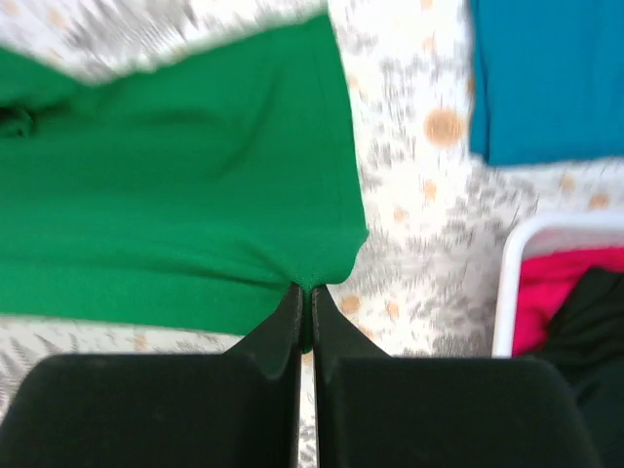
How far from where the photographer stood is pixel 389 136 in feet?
1.348

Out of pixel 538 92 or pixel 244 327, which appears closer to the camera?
pixel 244 327

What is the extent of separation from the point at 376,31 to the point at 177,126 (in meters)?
0.236

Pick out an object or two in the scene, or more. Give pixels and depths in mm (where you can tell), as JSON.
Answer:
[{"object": "green t-shirt", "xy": [175, 195]}, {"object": "teal-blue t-shirt", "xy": [545, 78], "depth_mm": 372}]

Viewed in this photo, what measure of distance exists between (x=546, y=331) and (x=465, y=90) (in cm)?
25.5

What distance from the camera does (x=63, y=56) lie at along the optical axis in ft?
1.450

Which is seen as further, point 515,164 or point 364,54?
point 364,54

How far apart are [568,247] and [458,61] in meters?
0.220

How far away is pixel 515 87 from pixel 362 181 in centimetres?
17.6

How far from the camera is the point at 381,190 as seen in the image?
1.346ft

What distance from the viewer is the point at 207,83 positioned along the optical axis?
38.0 cm

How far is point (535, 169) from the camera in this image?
397 millimetres

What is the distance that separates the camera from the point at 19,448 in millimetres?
29

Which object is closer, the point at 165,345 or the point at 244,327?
the point at 244,327

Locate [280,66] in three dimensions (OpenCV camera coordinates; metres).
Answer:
(-0.032, -0.172, 0.382)

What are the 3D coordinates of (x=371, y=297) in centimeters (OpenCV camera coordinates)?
(6.4, 6.3, 40.9)

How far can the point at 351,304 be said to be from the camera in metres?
0.411

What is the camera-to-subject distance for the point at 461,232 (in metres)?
0.403
